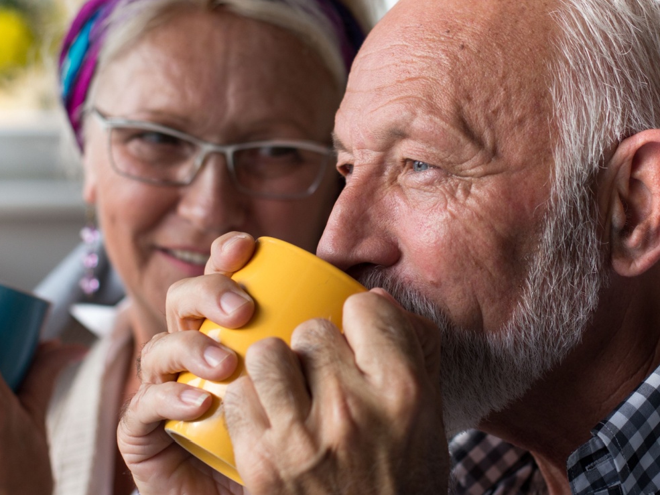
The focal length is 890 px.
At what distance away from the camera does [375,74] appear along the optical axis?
835 millimetres

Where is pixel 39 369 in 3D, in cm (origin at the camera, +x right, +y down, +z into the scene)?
(-38, 16, 118)

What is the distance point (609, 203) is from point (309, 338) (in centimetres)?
32

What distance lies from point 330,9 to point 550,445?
70cm

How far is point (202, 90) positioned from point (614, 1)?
579 millimetres

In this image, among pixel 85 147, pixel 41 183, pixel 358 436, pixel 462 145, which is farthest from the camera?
pixel 41 183

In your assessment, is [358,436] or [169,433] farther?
[169,433]

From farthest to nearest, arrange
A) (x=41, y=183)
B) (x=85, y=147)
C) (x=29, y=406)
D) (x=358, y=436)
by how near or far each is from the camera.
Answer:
(x=41, y=183), (x=85, y=147), (x=29, y=406), (x=358, y=436)

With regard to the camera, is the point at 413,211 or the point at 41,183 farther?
the point at 41,183

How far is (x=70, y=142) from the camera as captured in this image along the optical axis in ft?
4.97

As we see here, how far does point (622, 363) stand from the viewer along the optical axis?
86cm

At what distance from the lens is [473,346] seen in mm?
786

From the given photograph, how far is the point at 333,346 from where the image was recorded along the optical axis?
0.65 m

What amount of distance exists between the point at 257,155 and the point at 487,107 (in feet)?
1.71

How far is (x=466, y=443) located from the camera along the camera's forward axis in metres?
1.11

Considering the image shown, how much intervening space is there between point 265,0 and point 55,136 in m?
1.33

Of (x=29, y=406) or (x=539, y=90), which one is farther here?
(x=29, y=406)

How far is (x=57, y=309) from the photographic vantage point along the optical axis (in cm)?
153

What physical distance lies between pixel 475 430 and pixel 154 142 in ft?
1.91

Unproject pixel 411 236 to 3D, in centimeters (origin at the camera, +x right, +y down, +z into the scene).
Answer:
(7, -1, 80)

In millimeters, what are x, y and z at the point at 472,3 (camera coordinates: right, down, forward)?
(130, -223, 804)

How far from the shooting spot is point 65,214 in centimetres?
220

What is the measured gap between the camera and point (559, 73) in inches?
30.6
